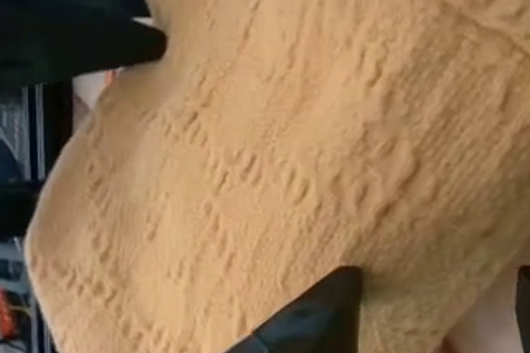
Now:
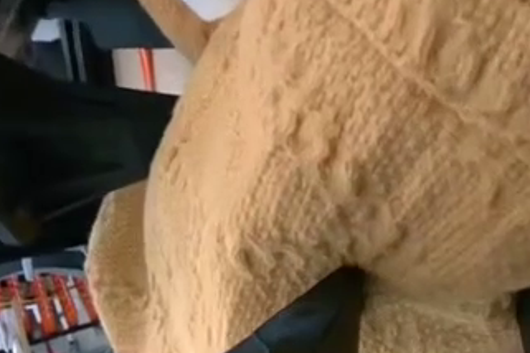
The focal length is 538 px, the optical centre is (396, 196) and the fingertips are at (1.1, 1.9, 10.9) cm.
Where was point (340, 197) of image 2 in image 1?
[370, 111]
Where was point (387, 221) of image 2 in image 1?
[404, 153]
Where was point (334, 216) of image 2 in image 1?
[359, 139]
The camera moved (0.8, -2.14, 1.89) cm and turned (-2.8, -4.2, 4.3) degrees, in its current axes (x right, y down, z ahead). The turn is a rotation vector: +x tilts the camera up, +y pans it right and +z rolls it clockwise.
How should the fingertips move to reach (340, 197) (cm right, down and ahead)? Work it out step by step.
In image 1: (370, 111)
Lens distortion: small
Corrected for the turn = (370, 111) rotated by (2.8, 4.2, -4.3) degrees = (402, 85)
Disparity in y = 85 - 197 = -112 px
Pixels from centre = 85 - 196 = -111 px
Depth = (focal length * move down - pixels from centre * move ahead) / disparity = (538 * (-2.14) - (-111) * 1.89) / (-112) = (-1151.32 - (-209.79)) / (-112) = -941.53 / (-112) = 8.4 cm
Right of the camera = (x - centre x) * depth / focal length = (340 - 396) * 8.4 / 538 = -0.9 cm
Down from the camera = (y - centre y) * depth / focal length = (197 - 196) * 8.4 / 538 = 0.0 cm
Offset = (right, down, depth) - fingertips = (-0.9, 0.0, 8.4) - (1.1, 1.9, 10.9) = (-2.0, -1.9, -2.5) cm
If I closed now, would that point be between the fingertips? no
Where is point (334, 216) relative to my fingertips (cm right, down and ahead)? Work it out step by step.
In image 1: (359, 139)
Lens distortion: small
Corrected for the turn = (359, 139) rotated by (2.8, 4.2, -4.3) degrees = (393, 114)
Disparity in y = 114 - 216 = -102 px
Pixels from centre = 114 - 196 = -82 px
Depth = (focal length * move down - pixels from centre * move ahead) / disparity = (538 * (-2.14) - (-82) * 1.89) / (-102) = (-1151.32 - (-154.98)) / (-102) = -996.34 / (-102) = 9.8 cm
Right of the camera = (x - centre x) * depth / focal length = (334 - 396) * 9.8 / 538 = -1.1 cm
Down from the camera = (y - centre y) * depth / focal length = (216 - 196) * 9.8 / 538 = 0.4 cm
Offset = (right, down, depth) - fingertips = (-1.1, 0.4, 9.8) - (1.1, 1.9, 10.9) = (-2.2, -1.5, -1.1) cm
If I closed now, would that point be between the fingertips? maybe
